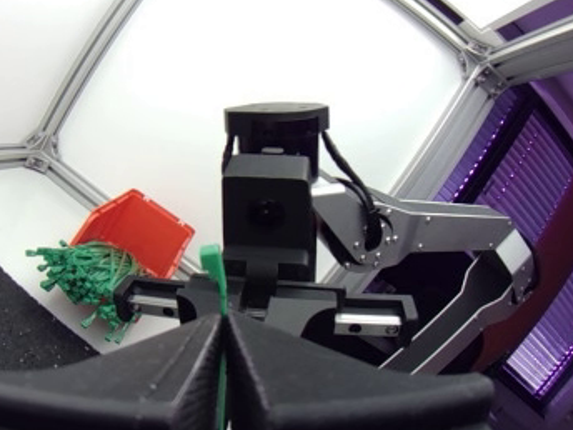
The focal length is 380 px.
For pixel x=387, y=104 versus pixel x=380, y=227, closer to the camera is pixel x=380, y=227.
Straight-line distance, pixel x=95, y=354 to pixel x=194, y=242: 41.2 cm.
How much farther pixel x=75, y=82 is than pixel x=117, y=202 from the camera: 13.3 cm.
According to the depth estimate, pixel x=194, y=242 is 79.5 cm from the camera.
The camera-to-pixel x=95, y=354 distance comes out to 40.1 cm.
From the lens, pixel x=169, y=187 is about 77.2 cm away.
